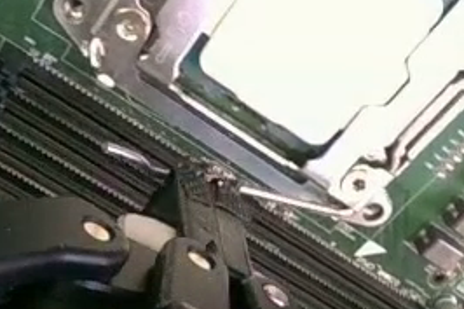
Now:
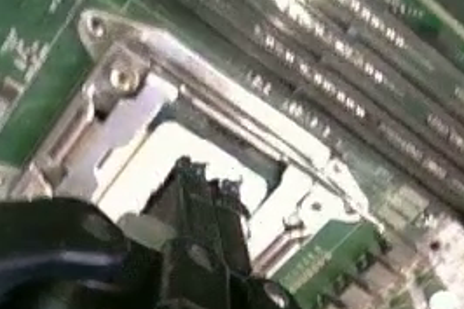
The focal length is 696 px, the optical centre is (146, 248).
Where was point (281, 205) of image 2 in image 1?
[454, 35]
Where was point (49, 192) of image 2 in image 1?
[147, 22]
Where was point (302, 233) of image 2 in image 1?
out of view
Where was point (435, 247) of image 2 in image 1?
out of view
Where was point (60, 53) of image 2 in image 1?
out of view
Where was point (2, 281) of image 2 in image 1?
on the gripper
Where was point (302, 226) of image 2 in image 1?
out of view
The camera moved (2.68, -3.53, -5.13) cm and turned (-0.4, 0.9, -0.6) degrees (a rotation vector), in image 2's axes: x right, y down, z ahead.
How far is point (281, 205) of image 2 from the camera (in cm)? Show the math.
Match in image 1: (454, 35)
Lens distortion: small
With the camera's turn undone = (454, 35) rotated by (0.4, -0.9, 0.6) degrees = (444, 34)
Parallax in y = 34 − 205 = -171 px
Pixels from centre = 34 − 248 = -214 px
Depth = (focal length × move down − pixels from centre × move ahead) ÷ parallax = (696 × (-3.53) − (-214) × (-5.13)) ÷ (-171) = (-2456.88 − 1097.82) ÷ (-171) = -3554.7 ÷ (-171) = 20.8 cm
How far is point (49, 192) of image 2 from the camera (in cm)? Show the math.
Match in image 1: (147, 22)
Lens distortion: small
With the camera's turn undone = (147, 22) rotated by (0.4, -0.9, 0.6) degrees = (138, 17)
Parallax in y = 17 − 192 = -175 px
Pixels from centre = 17 − 248 = -231 px
Depth = (focal length × move down − pixels from centre × move ahead) ÷ parallax = (696 × (-3.53) − (-231) × (-5.13)) ÷ (-175) = (-2456.88 − 1185.03) ÷ (-175) = -3641.91 ÷ (-175) = 20.8 cm
